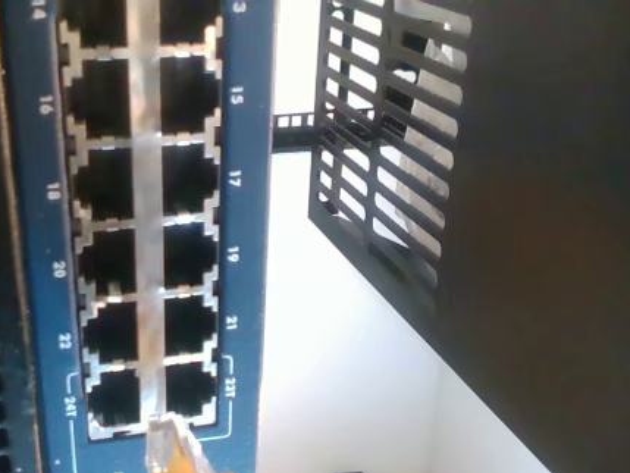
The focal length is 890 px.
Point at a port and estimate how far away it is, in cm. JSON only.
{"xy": [112, 329], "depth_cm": 16.6}
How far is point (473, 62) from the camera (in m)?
0.391
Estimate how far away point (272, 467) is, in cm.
497.2
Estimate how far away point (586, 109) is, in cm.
31.6
